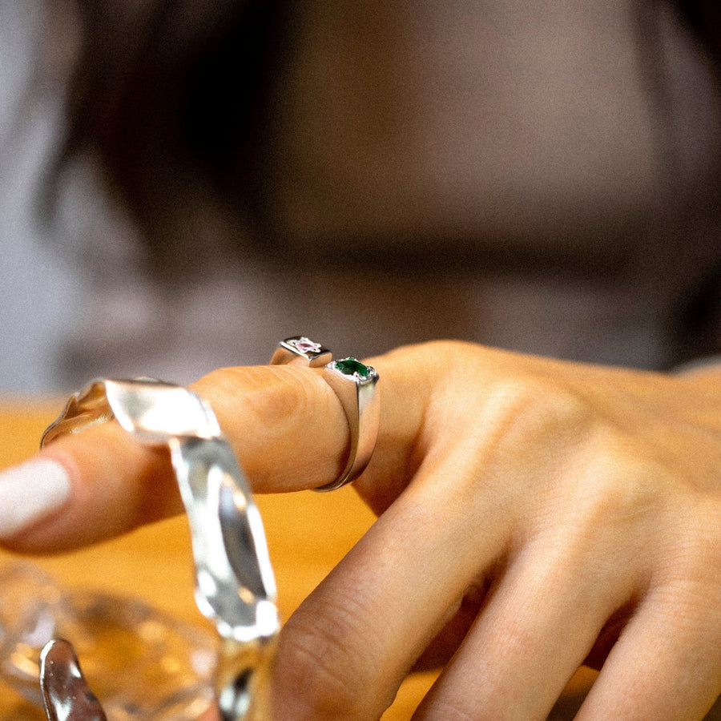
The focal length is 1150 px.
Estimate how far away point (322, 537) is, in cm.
22.8
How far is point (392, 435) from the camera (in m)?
0.19
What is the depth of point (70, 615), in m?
0.22
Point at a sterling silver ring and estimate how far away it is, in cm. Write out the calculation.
Pixel: (349, 396)
Edge pixels: (304, 336), (368, 461)
Size in pixels = √((368 - 304)² + (461 - 336)²) = 140 px
Physical size ≈ 2.1 cm
Depth = focal length · physical size / size in pixels = 1150 · 2.1 / 140 = 17.2 cm
